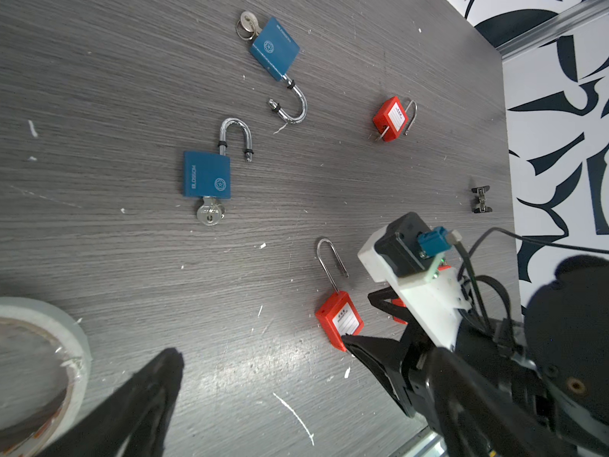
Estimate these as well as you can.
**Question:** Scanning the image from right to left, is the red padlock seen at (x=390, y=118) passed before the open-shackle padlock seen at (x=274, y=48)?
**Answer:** yes

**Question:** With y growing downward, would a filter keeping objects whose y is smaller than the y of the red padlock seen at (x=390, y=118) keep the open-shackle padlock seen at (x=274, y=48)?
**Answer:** yes

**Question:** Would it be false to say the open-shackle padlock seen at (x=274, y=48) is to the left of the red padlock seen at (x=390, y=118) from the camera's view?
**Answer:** no

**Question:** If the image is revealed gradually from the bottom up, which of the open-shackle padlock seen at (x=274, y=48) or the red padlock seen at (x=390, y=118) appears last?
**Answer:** the open-shackle padlock

